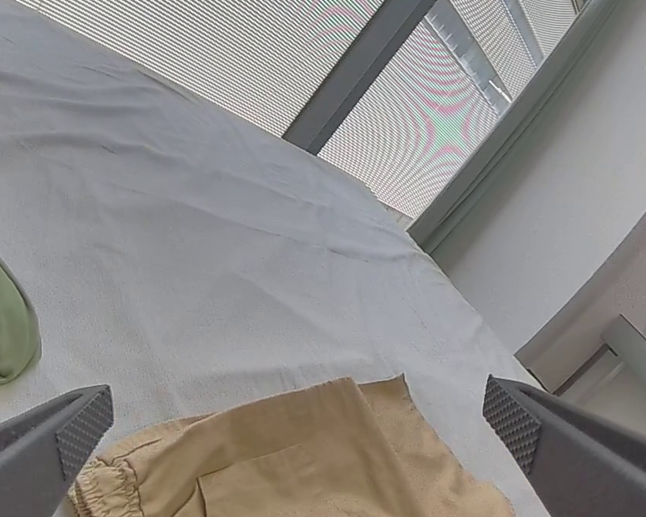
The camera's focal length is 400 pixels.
depth to the point at (313, 258) ... 75 centimetres.
depth to the point at (367, 116) ... 165 centimetres.
closest to lens, the point at (482, 248) or the point at (352, 277) ... The point at (352, 277).
deeper of the point at (281, 72) and the point at (631, 136) ... The point at (631, 136).
